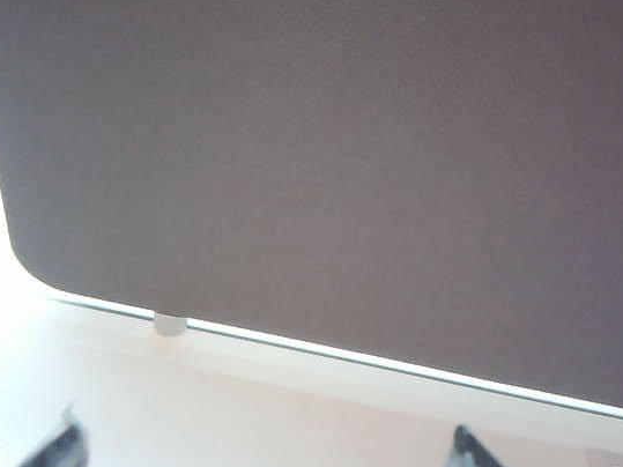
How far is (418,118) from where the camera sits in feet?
0.837

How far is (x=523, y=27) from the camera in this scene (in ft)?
0.741

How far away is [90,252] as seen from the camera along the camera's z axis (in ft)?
1.082

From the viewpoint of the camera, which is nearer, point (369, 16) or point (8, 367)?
point (369, 16)

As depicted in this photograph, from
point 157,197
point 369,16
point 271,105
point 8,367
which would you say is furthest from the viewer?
point 8,367

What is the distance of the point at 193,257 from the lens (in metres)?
0.324

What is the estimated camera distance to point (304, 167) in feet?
0.909

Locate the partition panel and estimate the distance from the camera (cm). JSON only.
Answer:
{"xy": [340, 154], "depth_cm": 27.1}

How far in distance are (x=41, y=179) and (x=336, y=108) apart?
6.82 inches

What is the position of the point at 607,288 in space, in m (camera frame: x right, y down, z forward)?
(0.174, 0.032, 0.308)

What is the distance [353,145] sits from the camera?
26.7 cm

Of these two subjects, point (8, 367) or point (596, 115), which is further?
point (8, 367)

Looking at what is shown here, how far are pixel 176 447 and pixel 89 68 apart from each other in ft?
0.701

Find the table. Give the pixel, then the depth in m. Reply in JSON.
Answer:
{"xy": [223, 421], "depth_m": 0.328}

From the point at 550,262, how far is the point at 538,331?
0.189 feet

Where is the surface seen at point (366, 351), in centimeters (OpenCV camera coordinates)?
(3.9, 8.2, 36.3)

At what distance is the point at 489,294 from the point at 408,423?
10.7 centimetres

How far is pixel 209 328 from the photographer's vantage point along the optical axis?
38.6 centimetres

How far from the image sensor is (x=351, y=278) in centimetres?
32.2
